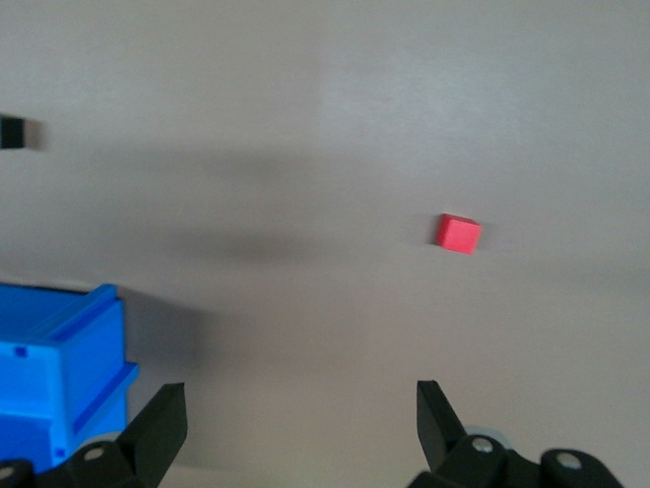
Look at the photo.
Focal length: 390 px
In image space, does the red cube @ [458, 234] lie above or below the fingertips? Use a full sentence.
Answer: In the frame, the red cube @ [458, 234] is above the fingertips.
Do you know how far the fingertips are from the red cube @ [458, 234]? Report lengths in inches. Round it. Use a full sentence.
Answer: From the fingertips, the distance to the red cube @ [458, 234] comes to 13 in.
